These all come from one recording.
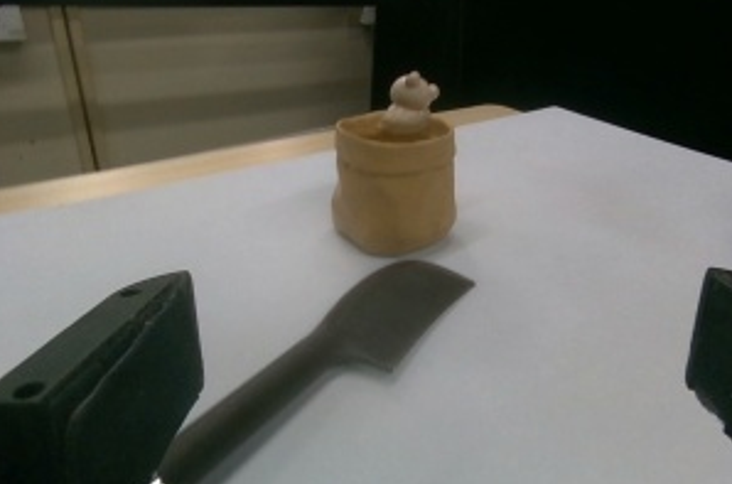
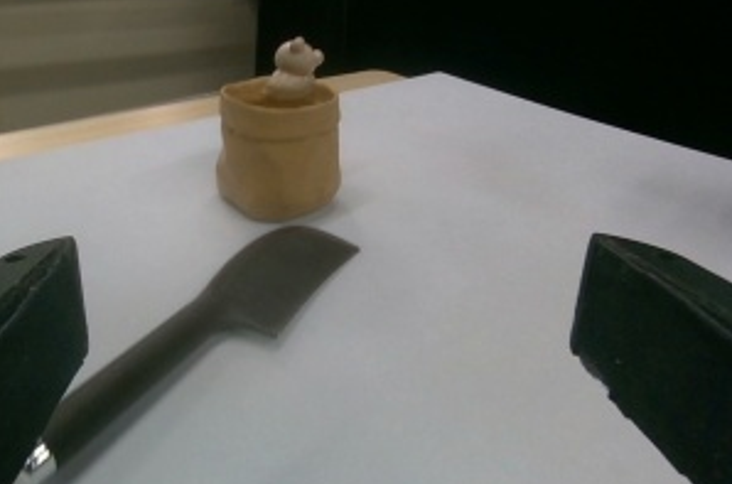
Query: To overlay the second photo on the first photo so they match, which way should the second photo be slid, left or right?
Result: Right.
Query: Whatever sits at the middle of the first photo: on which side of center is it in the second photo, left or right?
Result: Left.
